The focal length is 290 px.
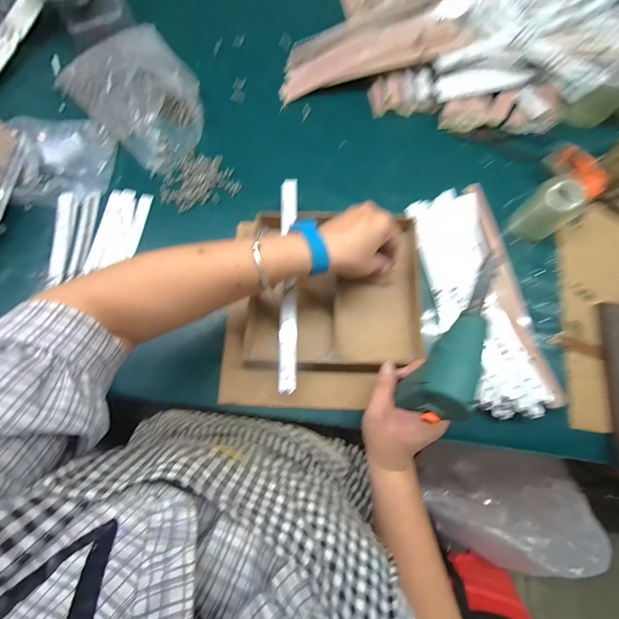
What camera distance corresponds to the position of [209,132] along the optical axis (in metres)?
0.487

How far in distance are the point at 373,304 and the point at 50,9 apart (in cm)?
81.3

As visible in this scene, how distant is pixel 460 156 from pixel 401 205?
137 millimetres

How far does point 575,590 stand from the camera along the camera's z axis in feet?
3.227

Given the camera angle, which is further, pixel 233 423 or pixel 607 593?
pixel 607 593

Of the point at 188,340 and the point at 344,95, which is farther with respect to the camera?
the point at 344,95

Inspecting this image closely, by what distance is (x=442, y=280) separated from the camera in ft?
1.336

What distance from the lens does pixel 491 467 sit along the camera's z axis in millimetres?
609

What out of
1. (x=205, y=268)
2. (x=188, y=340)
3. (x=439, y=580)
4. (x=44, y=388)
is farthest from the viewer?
(x=188, y=340)

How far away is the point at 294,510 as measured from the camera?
0.226 metres

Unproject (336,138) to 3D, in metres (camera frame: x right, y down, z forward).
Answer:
(0.043, -0.280, 0.481)

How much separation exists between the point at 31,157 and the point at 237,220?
32.7 centimetres

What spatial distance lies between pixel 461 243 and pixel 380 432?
0.943ft

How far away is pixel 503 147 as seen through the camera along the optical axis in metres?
0.473

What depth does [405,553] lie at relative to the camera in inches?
11.79

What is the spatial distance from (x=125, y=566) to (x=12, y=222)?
21.70 inches

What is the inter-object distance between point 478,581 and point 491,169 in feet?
2.416

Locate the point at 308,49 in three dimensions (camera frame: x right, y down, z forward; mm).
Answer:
(-1, -444, 503)

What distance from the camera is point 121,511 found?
0.179 meters

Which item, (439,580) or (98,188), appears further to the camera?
(98,188)

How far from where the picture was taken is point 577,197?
36.9cm

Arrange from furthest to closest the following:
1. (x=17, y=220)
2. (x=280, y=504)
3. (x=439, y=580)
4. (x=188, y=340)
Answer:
(x=17, y=220) > (x=188, y=340) > (x=439, y=580) > (x=280, y=504)

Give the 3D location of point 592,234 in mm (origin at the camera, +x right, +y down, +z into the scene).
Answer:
(407, -108, 422)
